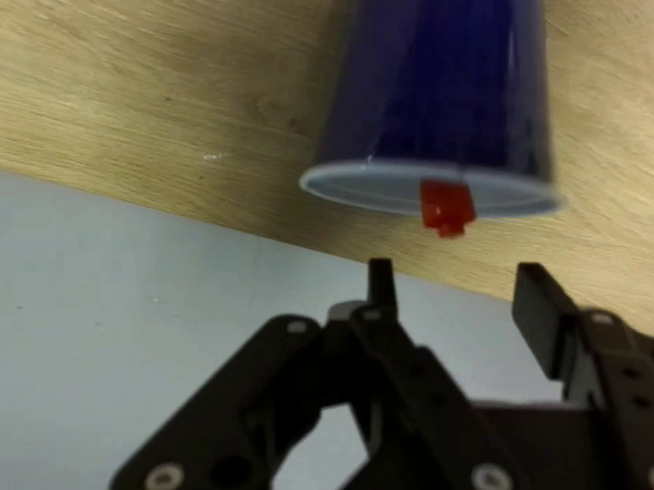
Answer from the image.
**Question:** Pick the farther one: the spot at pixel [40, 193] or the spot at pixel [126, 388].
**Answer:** spot at pixel [126, 388]

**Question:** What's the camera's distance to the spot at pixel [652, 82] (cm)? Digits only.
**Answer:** 27.5

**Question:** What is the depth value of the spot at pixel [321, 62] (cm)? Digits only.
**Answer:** 27.0

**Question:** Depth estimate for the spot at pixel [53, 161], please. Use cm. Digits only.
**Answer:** 31.5

